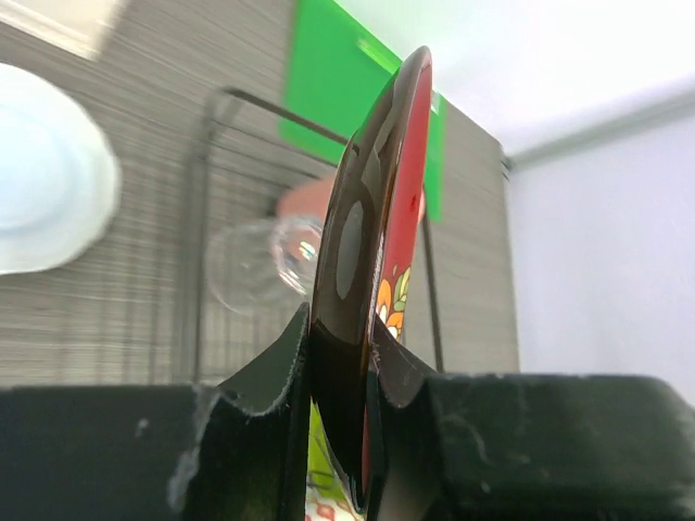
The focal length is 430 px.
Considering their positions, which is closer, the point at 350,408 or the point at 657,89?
the point at 350,408

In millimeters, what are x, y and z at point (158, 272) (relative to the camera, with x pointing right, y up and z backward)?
(-161, -9, -359)

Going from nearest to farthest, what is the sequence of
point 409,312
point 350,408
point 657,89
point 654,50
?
1. point 350,408
2. point 409,312
3. point 654,50
4. point 657,89

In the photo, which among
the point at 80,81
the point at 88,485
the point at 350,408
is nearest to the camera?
the point at 88,485

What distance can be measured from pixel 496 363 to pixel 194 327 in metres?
0.55

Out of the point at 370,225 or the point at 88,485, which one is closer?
the point at 88,485

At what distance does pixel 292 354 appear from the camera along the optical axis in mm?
97

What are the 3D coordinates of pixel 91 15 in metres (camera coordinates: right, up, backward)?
(-0.217, 0.208, -0.355)

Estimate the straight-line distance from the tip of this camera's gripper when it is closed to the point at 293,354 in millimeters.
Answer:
53

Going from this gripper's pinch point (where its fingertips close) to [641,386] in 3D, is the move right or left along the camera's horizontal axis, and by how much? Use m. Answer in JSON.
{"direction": "right", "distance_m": 0.028}

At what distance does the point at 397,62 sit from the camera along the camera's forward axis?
66.8 cm

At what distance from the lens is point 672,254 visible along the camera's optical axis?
73.3 centimetres

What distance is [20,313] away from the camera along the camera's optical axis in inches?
11.37

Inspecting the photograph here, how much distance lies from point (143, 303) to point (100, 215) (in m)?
0.08

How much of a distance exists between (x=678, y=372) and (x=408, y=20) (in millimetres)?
707

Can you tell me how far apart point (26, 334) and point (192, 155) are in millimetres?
202

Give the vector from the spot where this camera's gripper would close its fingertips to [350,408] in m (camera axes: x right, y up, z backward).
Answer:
(0.004, -0.018, 0.042)

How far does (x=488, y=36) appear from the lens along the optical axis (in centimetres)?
64.6

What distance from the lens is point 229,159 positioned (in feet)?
1.41

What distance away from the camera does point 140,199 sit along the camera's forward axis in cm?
36.0

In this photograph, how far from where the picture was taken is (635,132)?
32.02 inches

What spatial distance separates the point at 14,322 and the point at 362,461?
29.3 centimetres

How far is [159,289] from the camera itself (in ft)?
1.17

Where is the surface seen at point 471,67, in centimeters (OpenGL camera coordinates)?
(20.6, 32.6, -70.8)

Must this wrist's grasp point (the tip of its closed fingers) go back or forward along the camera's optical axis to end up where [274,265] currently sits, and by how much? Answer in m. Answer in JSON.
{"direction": "forward", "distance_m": 0.198}

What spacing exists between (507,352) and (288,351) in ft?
2.46

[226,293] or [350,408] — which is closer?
[350,408]
